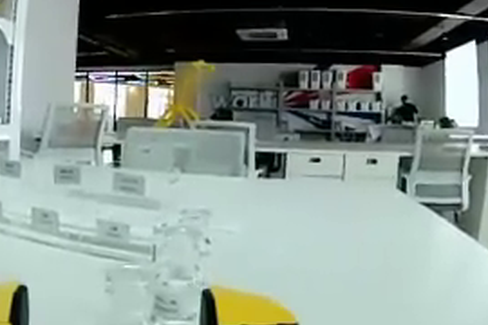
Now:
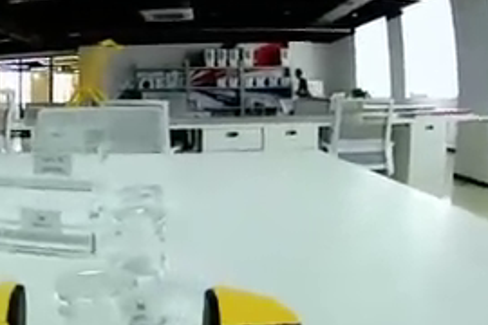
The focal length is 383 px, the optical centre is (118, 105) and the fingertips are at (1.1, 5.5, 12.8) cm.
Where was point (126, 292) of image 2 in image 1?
[154, 285]
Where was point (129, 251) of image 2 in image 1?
[173, 261]
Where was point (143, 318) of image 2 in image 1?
[174, 312]
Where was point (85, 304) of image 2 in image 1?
[116, 286]
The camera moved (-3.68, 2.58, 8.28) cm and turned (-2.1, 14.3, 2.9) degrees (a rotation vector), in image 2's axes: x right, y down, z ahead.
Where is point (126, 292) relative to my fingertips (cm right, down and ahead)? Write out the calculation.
Match in image 1: (154, 285)
Lens distortion: large, but it has little effect on this depth
With the camera's turn undone = (154, 285) rotated by (2.1, -14.3, -2.9) degrees = (67, 269)
Shift in x = 67 - 126 = -59 px
Pixels from centre = 67 - 118 = -51 px
Depth = (focal length * move right - pixels from centre * move ahead) / shift = (383 * (-3.68) - (-51) * 8.28) / (-59) = (-1409.44 - (-422.28)) / (-59) = -987.16 / (-59) = 16.7 cm
Right of the camera ≈ 0.4 cm
Down from the camera ≈ 8.9 cm
Offset = (right, down, depth) - fingertips = (0.4, 8.9, 16.7) - (1.1, 5.5, 12.8) = (-0.7, 3.4, 3.9) cm
Between the fingers? no
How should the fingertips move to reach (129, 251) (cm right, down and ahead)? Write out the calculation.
Match in image 1: (173, 261)
Lens distortion: too large to triangulate
Depth ≈ 25.9 cm
Right of the camera ≈ 0.8 cm
Down from the camera ≈ 10.5 cm
Offset = (right, down, depth) - fingertips = (0.8, 10.5, 25.9) - (1.1, 5.5, 12.8) = (-0.3, 5.0, 13.1) cm
Between the fingers? no
